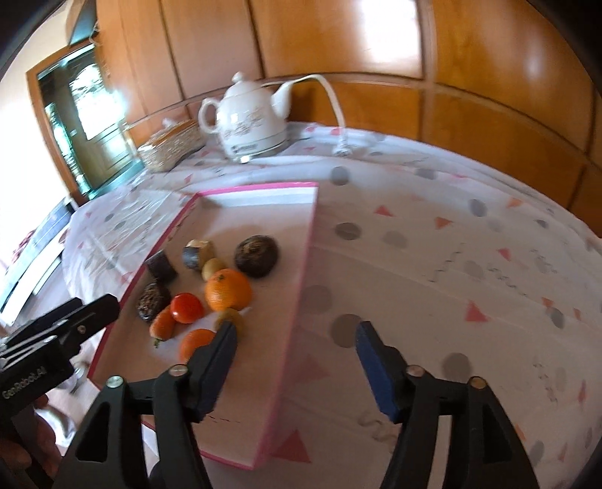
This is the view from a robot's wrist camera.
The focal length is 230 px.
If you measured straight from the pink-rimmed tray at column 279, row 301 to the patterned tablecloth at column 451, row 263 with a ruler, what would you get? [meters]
0.190
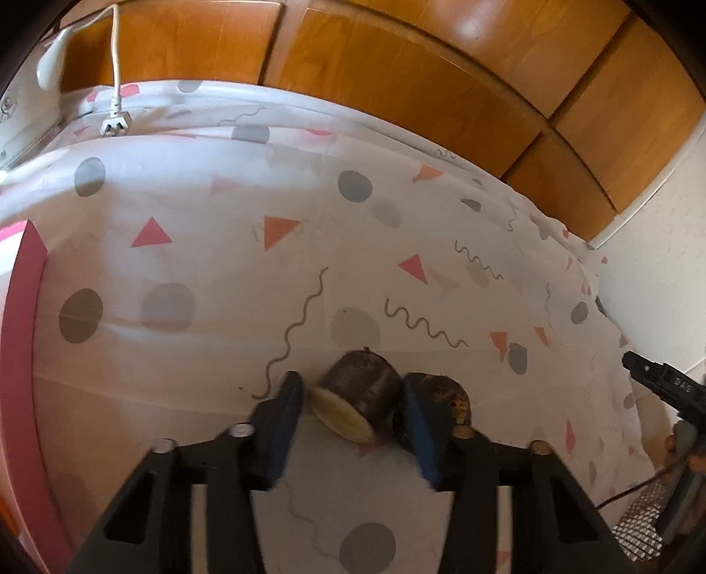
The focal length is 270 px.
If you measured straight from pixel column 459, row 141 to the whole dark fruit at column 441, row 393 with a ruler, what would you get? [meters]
0.352
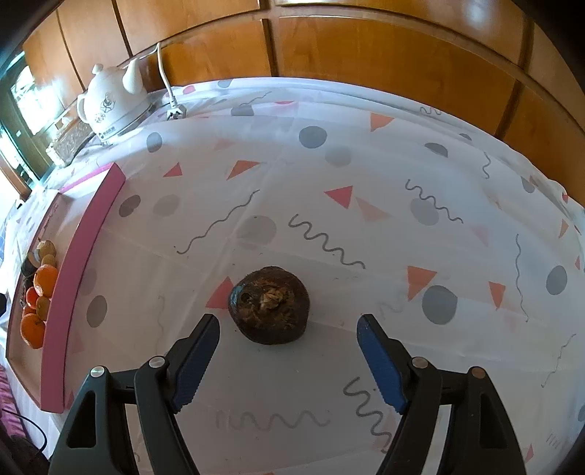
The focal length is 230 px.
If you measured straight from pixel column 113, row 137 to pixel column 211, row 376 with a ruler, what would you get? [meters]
0.501
